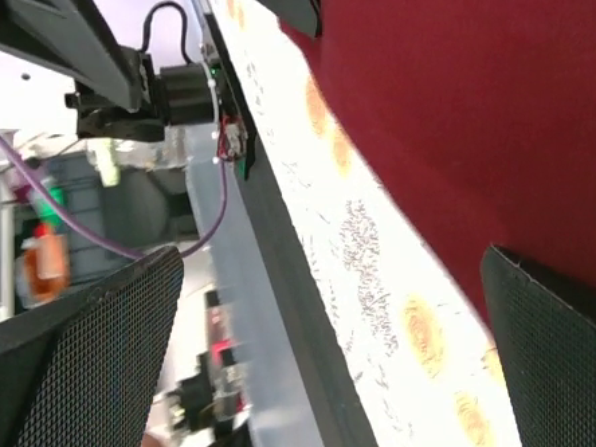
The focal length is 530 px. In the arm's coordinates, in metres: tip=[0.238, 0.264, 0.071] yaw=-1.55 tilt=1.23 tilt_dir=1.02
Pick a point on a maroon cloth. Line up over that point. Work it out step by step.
Maroon cloth: at (540, 51)
Going straight down, the gripper lands at: (465, 230)
Gap right in the image: about 0.028 m
Gap up in the image: about 0.056 m
Image right, in the arm's axes = (cos(yaw), sin(yaw)) = (cos(-1.55), sin(-1.55)) = (0.021, -1.000)
Image up, in the arm's axes = (-sin(yaw), cos(yaw)) = (1.000, 0.021)
Move = gap right * image right + gap up * image up = 0.028 * (0.021, -1.000) + 0.056 * (1.000, 0.021) = (0.057, -0.027) m
Goal = tip + move = (0.238, 0.264) + (0.057, -0.027) = (0.295, 0.237) m
Length of the move = sqrt(0.057^2 + (-0.027)^2) = 0.063 m
Lined up before moving (within 0.02 m)? 0.063 >= 0.02, so no
